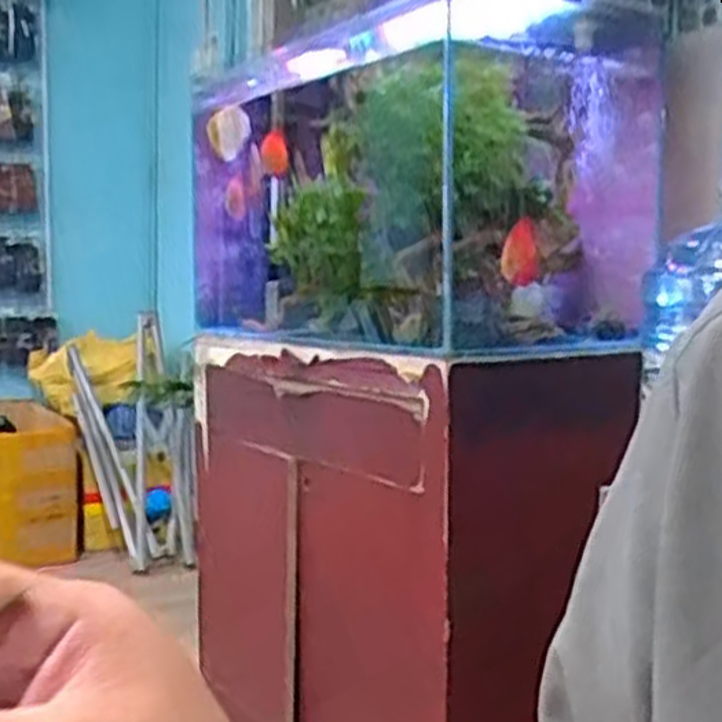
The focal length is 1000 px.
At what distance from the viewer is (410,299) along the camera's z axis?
1413 millimetres

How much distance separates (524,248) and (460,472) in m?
0.32

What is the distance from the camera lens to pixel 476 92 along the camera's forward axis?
51.25 inches

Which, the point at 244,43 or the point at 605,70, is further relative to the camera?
the point at 244,43

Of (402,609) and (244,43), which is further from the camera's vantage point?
(244,43)

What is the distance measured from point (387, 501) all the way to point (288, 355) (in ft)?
0.92

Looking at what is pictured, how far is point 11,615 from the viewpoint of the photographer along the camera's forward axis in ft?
0.82

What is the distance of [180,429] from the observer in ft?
9.32

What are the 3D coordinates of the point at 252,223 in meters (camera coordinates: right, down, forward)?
(-0.191, -0.241, 1.749)

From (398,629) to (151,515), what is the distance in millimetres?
1320

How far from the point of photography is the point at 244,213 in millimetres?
1745

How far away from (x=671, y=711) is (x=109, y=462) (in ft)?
8.61

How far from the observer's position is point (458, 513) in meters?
1.27

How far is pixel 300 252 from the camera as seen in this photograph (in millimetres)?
1547

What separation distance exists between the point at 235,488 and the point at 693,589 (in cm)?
154.2

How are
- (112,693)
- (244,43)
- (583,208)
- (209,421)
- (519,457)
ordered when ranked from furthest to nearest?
(244,43) > (209,421) > (583,208) > (519,457) > (112,693)

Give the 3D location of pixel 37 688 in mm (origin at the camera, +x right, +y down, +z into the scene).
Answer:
(-80, 81, 244)

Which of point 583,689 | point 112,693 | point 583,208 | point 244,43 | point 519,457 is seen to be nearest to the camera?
point 112,693

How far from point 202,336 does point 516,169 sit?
720mm

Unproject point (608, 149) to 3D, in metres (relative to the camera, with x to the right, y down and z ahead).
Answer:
(0.350, -0.300, 1.425)

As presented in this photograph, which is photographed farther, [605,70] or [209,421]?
[209,421]

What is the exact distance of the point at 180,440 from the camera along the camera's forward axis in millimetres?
2829

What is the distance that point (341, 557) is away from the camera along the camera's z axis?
61.42 inches
